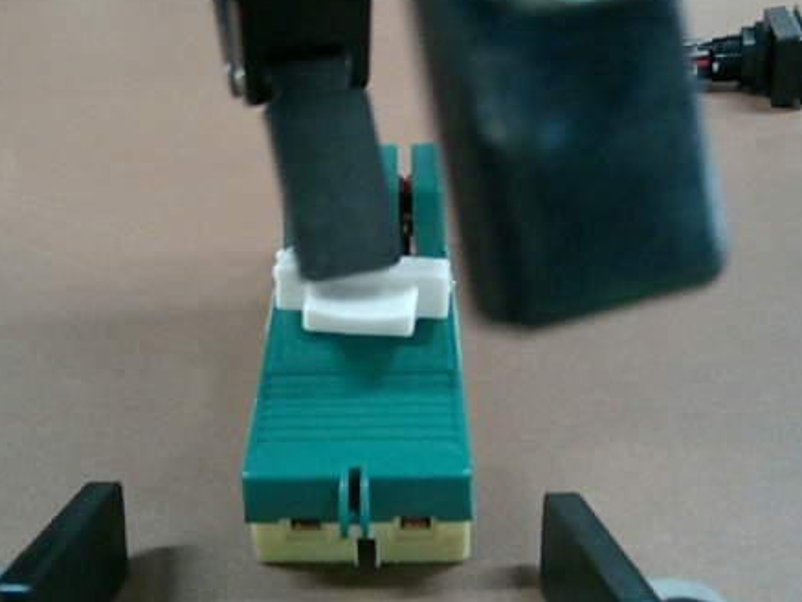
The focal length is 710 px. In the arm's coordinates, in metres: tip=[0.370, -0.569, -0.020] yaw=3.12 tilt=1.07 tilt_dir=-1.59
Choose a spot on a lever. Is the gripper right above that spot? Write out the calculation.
Lever: pixel (362, 303)
Spot straight below the gripper: (335, 528)
Gap right in the picture ≈ 0.009 m
Gap up in the picture ≈ 0.020 m
Picture right, in the arm's axes = (cos(yaw), sin(yaw)) = (cos(3.12), sin(3.12)) = (-1.000, 0.022)
Picture up, in the arm's axes = (-sin(yaw), cos(yaw)) = (-0.022, -1.000)
Move = gap right × picture right + gap up × picture up = 0.009 × (-1.000, 0.022) + 0.020 × (-0.022, -1.000) = (-0.009, -0.020) m
Target = tip + move = (0.370, -0.569) + (-0.009, -0.020) = (0.361, -0.589) m
Length of the move = √((-0.009)² + (-0.020)²) = 0.022 m
Lined up (within 0.02 m)? 0.022 ≥ 0.02, so no
